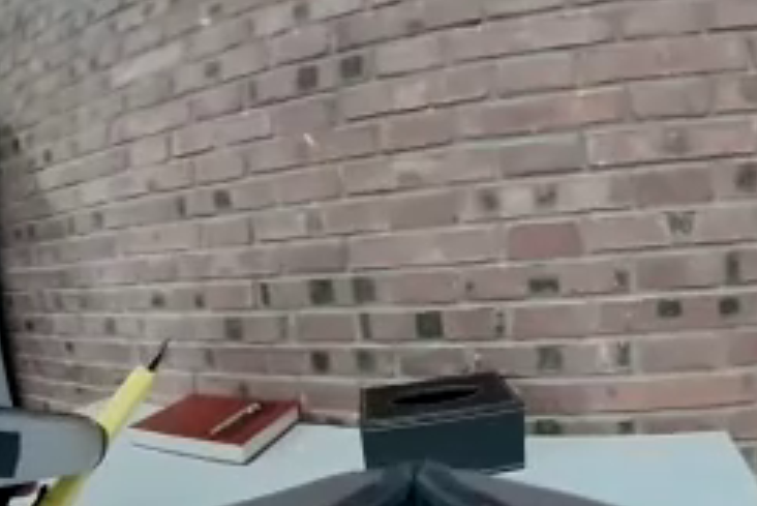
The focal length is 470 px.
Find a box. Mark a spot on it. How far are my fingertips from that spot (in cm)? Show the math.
Where the fingertips would meet: pixel (398, 449), depth ≈ 10.7 cm
Box: pixel (463, 423), depth ≈ 52.9 cm
Ahead = object depth − fingertip depth = 52.9 − 10.7 = 42.2 cm
Right of the fingertips ≈ 4.9 cm
Down from the fingertips ≈ 17.6 cm
Distance = √(ahead² + right² + down²) = √(42.2² + 4.9² + 17.6²) = 46.0 cm
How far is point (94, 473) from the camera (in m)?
0.56
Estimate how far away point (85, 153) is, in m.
0.87
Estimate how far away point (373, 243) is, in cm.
70.3
